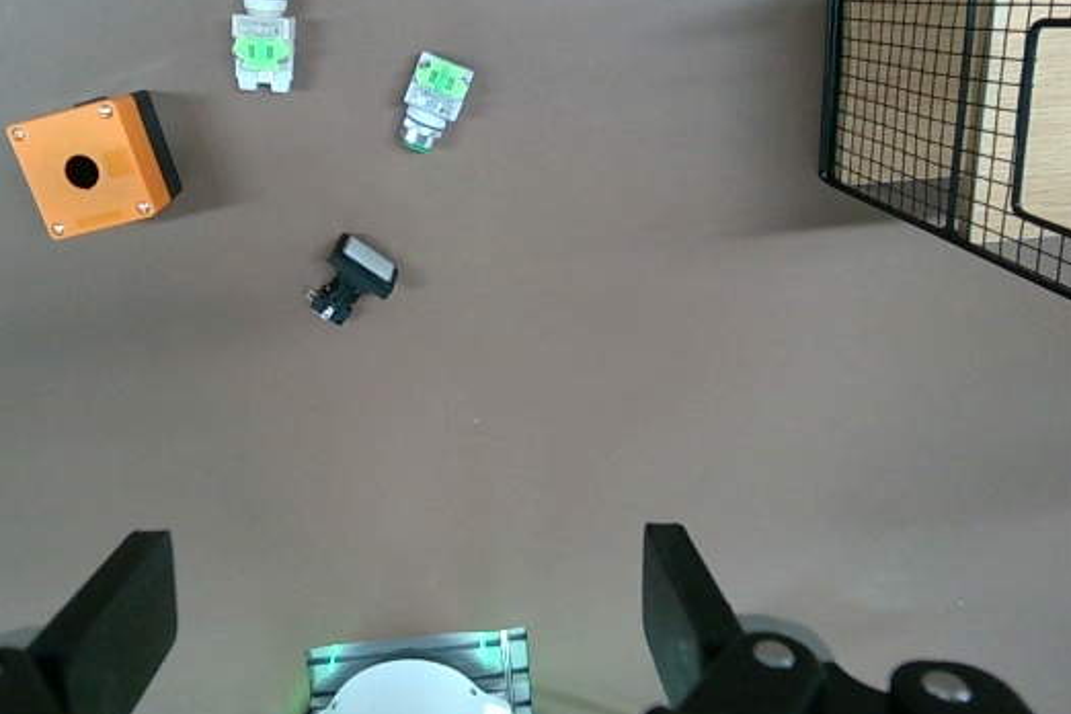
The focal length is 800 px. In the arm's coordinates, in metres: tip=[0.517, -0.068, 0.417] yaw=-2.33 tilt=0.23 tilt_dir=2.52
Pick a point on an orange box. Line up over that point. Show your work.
Orange box: at (95, 159)
Spot straight below the gripper: (428, 145)
Error right in the picture ≈ -0.209 m
Error up in the picture ≈ 0.008 m
Picture right, in the arm's axes = (cos(yaw), sin(yaw)) = (cos(-2.33), sin(-2.33)) = (-0.688, -0.725)
Picture up, in the arm's axes = (-sin(yaw), cos(yaw)) = (0.725, -0.688)
Move = error right × picture right + error up × picture up = -0.209 × (-0.688, -0.725) + 0.008 × (0.725, -0.688) = (0.150, 0.146) m
Goal = tip + move = (0.517, -0.068) + (0.150, 0.146) = (0.667, 0.078) m
Length of the move = √(0.150² + 0.146²) = 0.209 m
Already lined up (within 0.02 m)? 0.209 ≥ 0.02, so no
